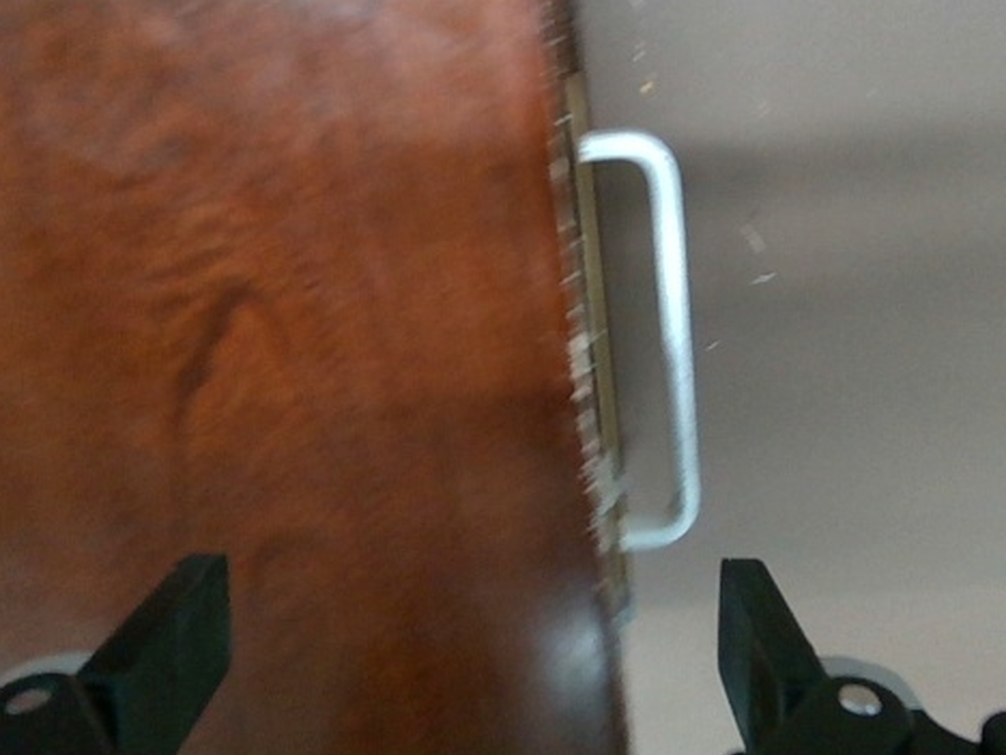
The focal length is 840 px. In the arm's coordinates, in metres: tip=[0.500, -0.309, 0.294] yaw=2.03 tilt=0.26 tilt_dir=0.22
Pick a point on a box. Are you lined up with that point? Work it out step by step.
Box: at (220, 295)
Spot straight below the gripper: (512, 364)
Error right in the picture: about -0.087 m
Error up in the picture: about 0.023 m
Picture right, in the arm's axes = (cos(yaw), sin(yaw)) = (cos(2.03), sin(2.03)) = (-0.443, 0.896)
Picture up, in the arm's axes = (-sin(yaw), cos(yaw)) = (-0.896, -0.443)
Move = error right * picture right + error up * picture up = -0.087 * (-0.443, 0.896) + 0.023 * (-0.896, -0.443) = (0.018, -0.088) m
New position = tip + move = (0.500, -0.309) + (0.018, -0.088) = (0.518, -0.397) m
Length of the move = sqrt(0.018^2 + (-0.088)^2) = 0.090 m
Lined up (within 0.02 m)? 0.090 >= 0.02, so no
